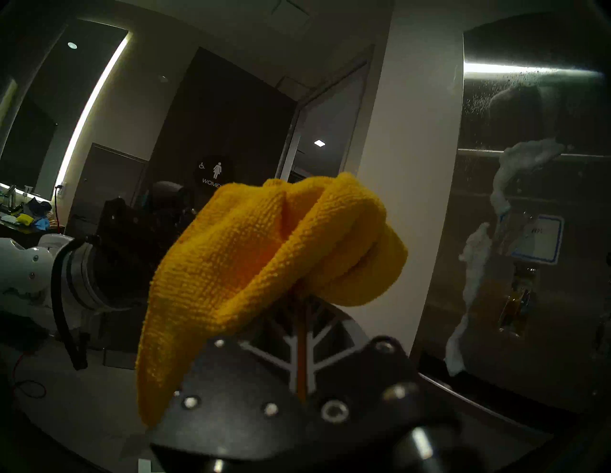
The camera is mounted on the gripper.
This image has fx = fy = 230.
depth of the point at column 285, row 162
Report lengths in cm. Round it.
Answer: 199cm
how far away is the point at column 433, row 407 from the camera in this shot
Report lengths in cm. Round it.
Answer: 5cm
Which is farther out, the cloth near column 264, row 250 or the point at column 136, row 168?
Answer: the point at column 136, row 168
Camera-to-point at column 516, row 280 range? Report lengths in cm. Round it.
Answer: 24cm
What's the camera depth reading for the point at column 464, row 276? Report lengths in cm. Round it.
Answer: 30cm
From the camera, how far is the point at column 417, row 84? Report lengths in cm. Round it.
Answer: 52cm
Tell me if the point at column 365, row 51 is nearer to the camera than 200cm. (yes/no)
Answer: yes
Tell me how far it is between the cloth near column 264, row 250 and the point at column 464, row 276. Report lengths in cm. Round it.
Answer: 32cm
